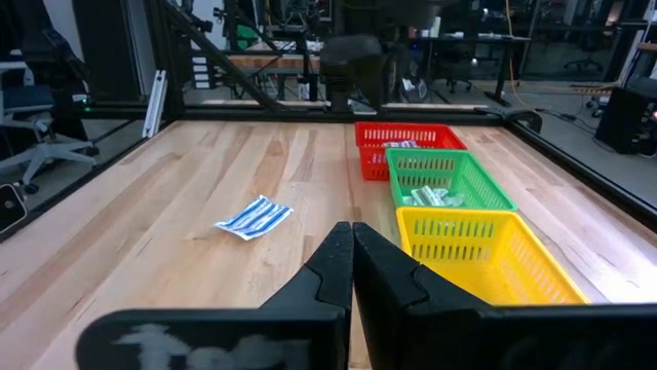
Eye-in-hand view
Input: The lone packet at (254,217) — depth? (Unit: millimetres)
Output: Close to 399 millimetres.
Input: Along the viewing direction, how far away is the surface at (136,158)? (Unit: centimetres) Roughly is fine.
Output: 56 centimetres or so.
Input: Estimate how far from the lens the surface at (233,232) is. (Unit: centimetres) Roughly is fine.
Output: Estimated at 37 centimetres.
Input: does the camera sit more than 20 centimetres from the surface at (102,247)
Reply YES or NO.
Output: YES
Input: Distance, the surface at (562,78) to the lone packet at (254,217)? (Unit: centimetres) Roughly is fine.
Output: Around 484 centimetres.
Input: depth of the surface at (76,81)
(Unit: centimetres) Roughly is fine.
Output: About 74 centimetres from the camera.
